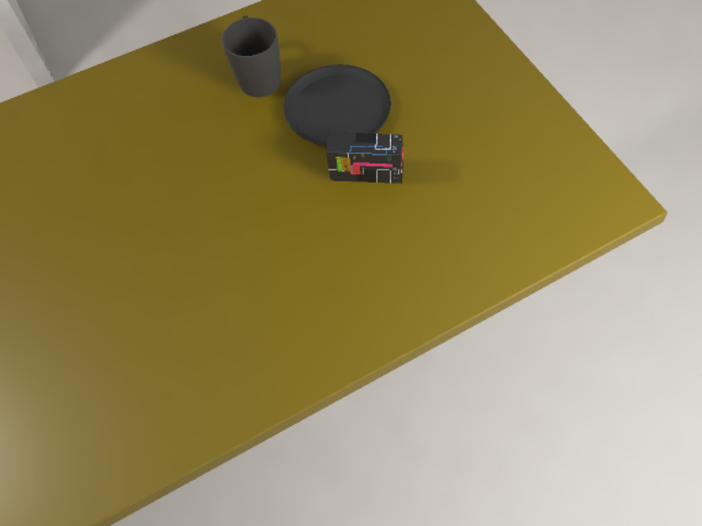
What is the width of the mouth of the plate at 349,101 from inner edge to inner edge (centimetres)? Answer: 16.5
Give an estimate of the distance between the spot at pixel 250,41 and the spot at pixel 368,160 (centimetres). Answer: 30.6
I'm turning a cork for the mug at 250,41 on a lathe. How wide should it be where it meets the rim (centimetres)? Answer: 7.8
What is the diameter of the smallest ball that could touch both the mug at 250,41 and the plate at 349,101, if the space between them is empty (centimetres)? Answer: 2.3
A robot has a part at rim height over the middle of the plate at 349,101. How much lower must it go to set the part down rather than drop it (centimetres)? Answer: 1.0
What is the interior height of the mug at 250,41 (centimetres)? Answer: 9.0
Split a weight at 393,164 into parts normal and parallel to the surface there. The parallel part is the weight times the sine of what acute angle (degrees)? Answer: 90
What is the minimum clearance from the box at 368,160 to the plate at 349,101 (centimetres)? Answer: 1.7
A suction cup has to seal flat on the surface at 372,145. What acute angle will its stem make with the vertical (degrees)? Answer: 0
